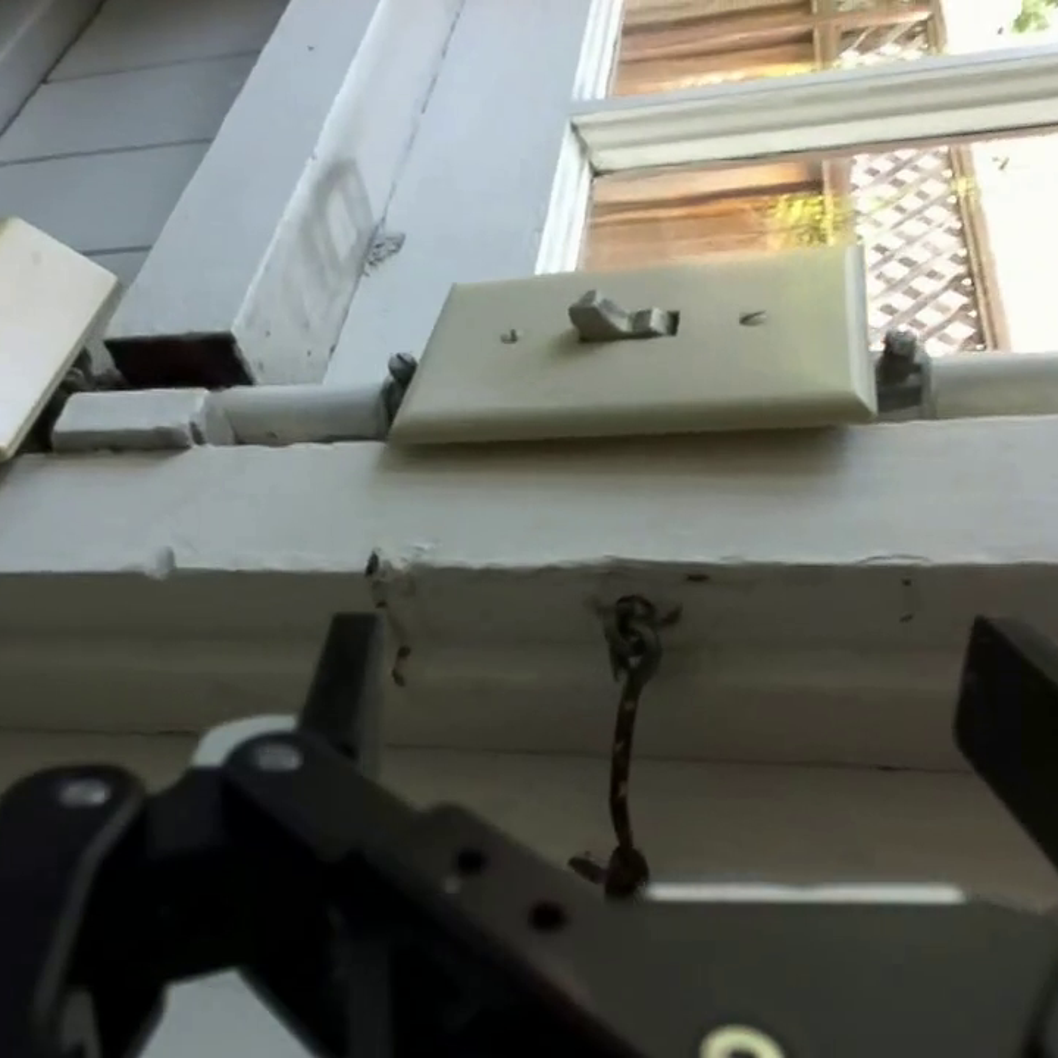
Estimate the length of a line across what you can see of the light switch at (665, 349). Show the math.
Real size ≈ 10.7 cm
Edge pixels: (418, 368), (865, 334)
Apparent size = sqrt((865 - 418)^2 + (368 - 334)^2) = 448 px
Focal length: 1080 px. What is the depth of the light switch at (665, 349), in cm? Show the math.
Distance from the camera = focal length * real size / apparent size = 1080 * 10.7 / 448 = 25.8 cm
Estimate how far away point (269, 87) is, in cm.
39.6
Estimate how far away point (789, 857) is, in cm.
24.3
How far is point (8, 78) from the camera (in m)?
0.55
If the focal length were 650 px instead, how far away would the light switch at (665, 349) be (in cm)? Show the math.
Distance from the camera = focal length * real size / apparent size = 650 * 10.7 / 448 = 15.5 cm
